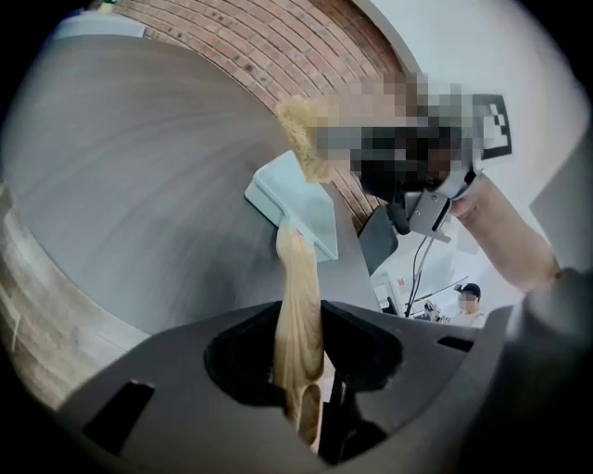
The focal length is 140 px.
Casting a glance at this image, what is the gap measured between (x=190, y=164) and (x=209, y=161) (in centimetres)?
2.7

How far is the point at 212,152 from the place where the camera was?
0.465ft

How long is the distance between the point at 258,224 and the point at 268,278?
0.062 m

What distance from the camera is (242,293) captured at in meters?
0.102

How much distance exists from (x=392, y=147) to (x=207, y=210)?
169mm

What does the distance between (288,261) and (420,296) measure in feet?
7.203

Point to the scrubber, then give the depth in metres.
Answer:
(301, 133), 0.122 metres

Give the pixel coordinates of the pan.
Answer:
(301, 205)

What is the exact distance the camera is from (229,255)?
109 millimetres

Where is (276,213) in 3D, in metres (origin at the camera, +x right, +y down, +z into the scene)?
(-0.024, -0.024, 0.157)

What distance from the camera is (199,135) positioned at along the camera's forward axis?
0.133m

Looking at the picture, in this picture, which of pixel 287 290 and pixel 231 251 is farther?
pixel 231 251

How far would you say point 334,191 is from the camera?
0.657m

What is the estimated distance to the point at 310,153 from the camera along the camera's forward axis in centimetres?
13.3

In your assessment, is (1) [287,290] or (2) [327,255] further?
(2) [327,255]

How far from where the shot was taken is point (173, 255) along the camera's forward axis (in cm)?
7.4

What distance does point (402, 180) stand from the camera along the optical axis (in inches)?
5.01

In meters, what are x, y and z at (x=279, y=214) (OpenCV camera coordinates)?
(-0.021, -0.023, 0.157)

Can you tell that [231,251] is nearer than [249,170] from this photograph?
Yes
